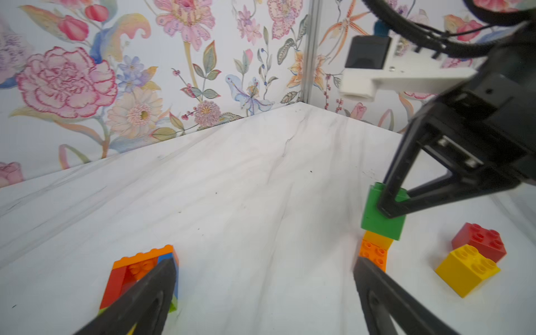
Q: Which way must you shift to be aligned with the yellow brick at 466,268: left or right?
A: Going by the photo, right.
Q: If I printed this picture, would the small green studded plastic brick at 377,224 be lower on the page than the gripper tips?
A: No.
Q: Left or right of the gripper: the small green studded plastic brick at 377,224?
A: Right, I think.
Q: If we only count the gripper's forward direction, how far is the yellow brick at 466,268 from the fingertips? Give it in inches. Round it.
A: I'd say 3 in.
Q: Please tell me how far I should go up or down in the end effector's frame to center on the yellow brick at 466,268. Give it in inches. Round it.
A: You'd move 4 in down.
